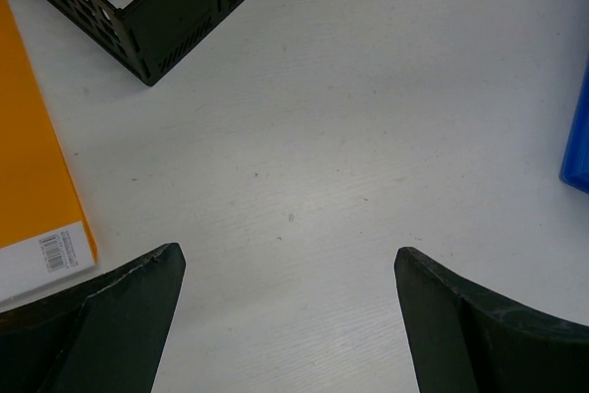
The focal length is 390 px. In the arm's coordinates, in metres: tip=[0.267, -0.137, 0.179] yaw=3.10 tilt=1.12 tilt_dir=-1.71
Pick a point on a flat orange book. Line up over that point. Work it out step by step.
Flat orange book: pixel (20, 137)
Going straight down, the gripper lands at: (254, 277)
Error right in the image ≈ -0.178 m
Error up in the image ≈ 0.099 m
Image right, in the arm's axes = (cos(yaw), sin(yaw)) = (cos(3.10), sin(3.10)) = (-0.999, 0.042)
Image up, in the arm's axes = (-sin(yaw), cos(yaw)) = (-0.042, -0.999)
Move = error right * image right + error up * image up = -0.178 * (-0.999, 0.042) + 0.099 * (-0.042, -0.999) = (0.174, -0.106) m
Goal = tip + move = (0.267, -0.137) + (0.174, -0.106) = (0.441, -0.243) m
Distance to move = sqrt(0.174^2 + (-0.106)^2) = 0.204 m
Lined up before moving (within 0.02 m)? 0.204 >= 0.02, so no
